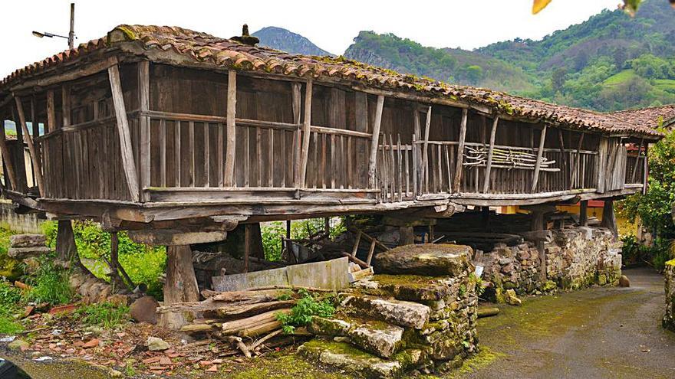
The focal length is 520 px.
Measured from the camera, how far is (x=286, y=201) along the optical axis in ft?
21.0

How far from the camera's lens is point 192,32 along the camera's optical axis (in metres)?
6.73

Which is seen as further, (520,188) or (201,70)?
(520,188)

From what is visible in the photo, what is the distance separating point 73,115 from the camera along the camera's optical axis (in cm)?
762

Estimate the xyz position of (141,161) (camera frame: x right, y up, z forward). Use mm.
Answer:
(-2022, 293, 5398)

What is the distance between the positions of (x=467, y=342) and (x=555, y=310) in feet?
14.2

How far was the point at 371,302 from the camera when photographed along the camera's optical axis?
20.7ft

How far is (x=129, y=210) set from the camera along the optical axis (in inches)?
223

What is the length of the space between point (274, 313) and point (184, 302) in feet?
3.61

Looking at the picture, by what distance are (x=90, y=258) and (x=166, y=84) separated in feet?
26.1

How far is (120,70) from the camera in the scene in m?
6.23

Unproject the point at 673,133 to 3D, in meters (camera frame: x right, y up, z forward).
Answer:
(10.74, 1.79, 16.72)

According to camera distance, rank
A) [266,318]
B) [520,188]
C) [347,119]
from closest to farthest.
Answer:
1. [266,318]
2. [347,119]
3. [520,188]

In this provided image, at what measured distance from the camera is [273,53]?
22.8 ft

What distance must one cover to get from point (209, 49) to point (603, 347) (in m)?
7.16

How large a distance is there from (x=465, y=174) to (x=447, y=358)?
378 centimetres

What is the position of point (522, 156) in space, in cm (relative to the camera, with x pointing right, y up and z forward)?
(359, 64, 1014)

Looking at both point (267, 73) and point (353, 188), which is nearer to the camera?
point (267, 73)

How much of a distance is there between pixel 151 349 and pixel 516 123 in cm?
797

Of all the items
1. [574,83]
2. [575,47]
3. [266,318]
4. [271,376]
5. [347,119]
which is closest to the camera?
[271,376]

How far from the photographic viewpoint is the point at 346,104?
7527 mm

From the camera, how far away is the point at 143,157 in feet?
17.7

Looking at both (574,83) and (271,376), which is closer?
(271,376)
